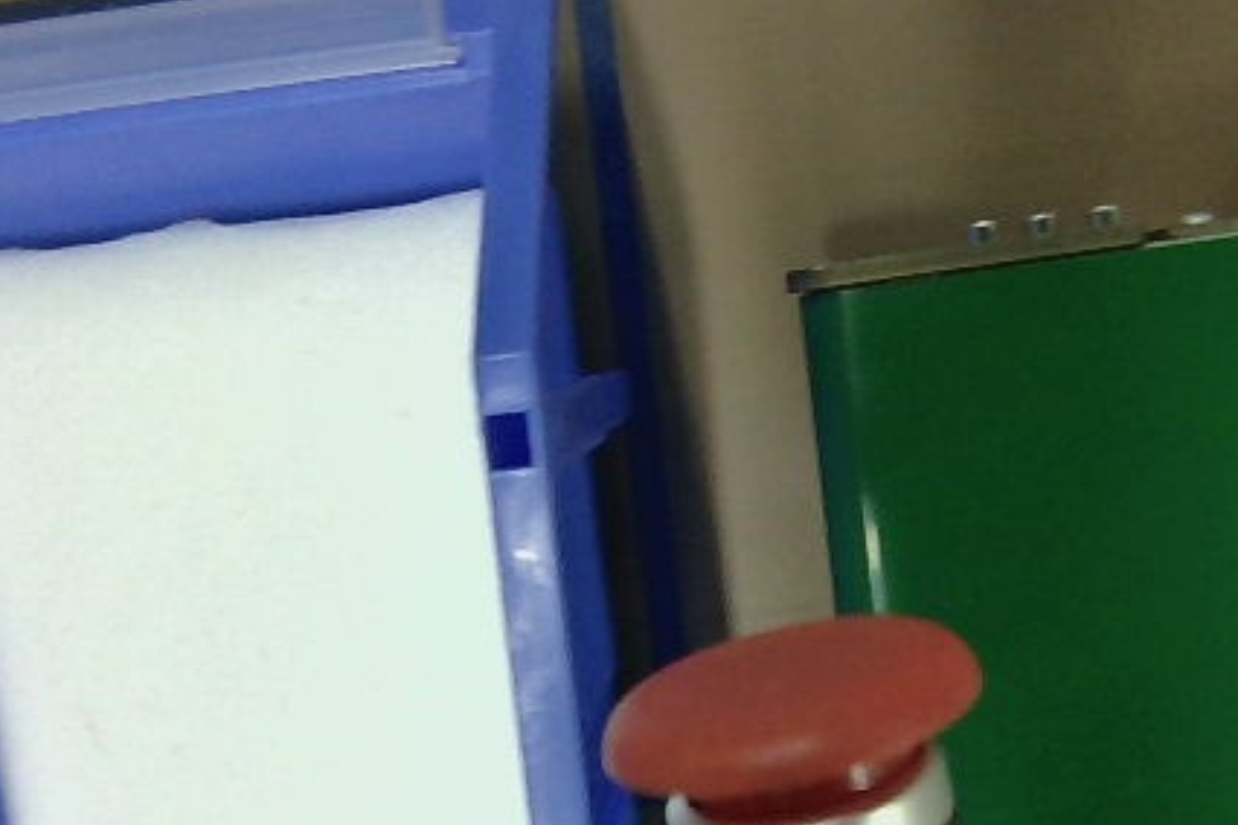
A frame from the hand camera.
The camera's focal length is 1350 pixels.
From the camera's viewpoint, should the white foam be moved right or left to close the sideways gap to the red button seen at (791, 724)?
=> Right
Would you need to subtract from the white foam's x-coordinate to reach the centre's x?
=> No
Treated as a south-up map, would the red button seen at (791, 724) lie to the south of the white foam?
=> No
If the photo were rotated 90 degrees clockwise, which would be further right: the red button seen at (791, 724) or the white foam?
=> The white foam
